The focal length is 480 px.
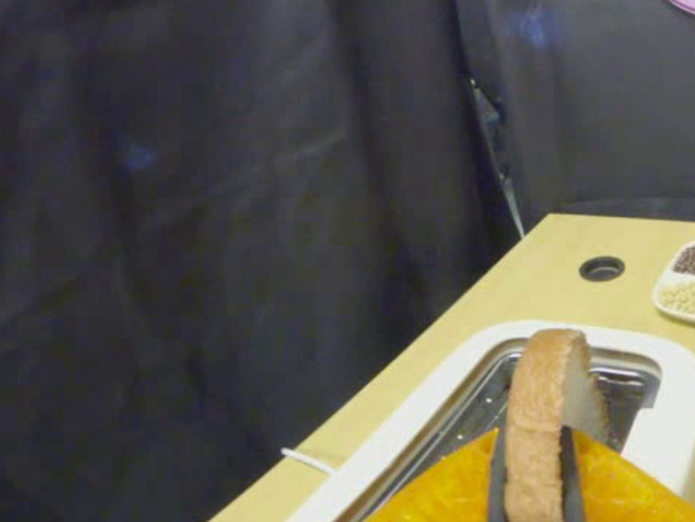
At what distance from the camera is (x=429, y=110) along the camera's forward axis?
67.4cm

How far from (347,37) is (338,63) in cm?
4.7

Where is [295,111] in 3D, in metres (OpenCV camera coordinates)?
(-0.077, -0.205, 0.570)

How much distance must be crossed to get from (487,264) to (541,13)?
1.628 ft

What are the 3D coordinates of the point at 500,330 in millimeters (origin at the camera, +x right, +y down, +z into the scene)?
(80, 43, 243)

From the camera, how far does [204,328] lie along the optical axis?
1.828 feet

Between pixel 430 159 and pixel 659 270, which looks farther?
pixel 430 159

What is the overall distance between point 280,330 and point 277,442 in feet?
0.593

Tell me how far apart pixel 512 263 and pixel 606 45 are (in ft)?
1.382

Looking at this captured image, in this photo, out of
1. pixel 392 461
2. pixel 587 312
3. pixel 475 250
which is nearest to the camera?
pixel 392 461

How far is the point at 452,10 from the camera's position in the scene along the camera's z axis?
2.206 ft

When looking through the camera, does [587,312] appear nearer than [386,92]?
Yes

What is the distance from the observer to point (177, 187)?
51.9 cm

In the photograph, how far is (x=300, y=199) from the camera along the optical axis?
0.594 m

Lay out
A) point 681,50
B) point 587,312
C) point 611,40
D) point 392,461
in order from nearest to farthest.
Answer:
point 392,461
point 587,312
point 681,50
point 611,40

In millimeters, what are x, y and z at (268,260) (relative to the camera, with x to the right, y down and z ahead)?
(-99, -1, 588)

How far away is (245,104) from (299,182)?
131mm

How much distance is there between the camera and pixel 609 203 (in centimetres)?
70.9

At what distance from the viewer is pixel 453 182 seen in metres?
0.719

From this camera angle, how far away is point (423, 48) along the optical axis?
65.1cm

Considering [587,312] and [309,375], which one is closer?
[587,312]

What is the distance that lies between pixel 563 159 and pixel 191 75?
0.609 m

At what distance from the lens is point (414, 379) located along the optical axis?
46.3cm
